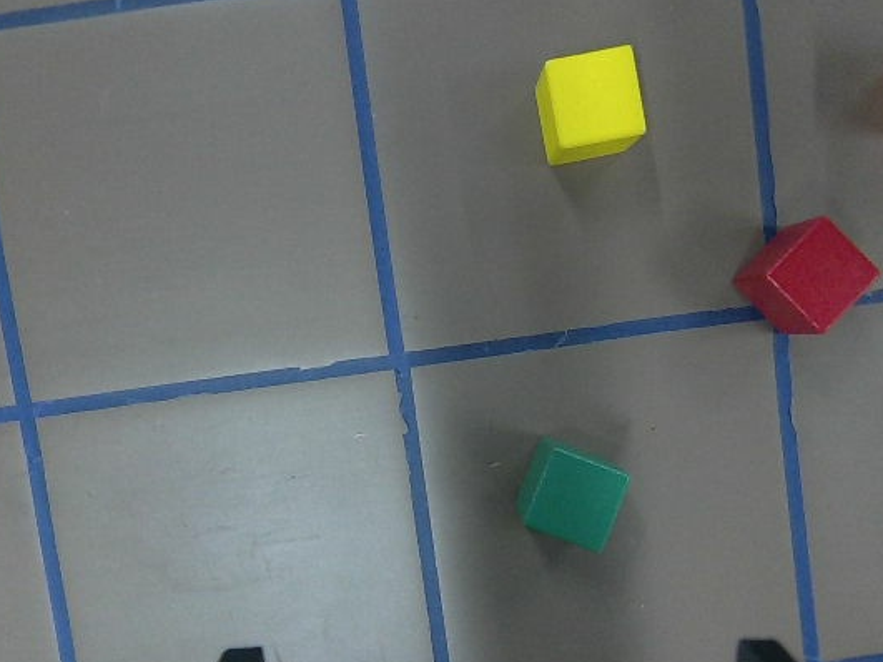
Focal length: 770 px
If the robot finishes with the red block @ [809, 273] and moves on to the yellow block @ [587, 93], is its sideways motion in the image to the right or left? left
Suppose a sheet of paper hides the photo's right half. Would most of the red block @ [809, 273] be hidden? yes
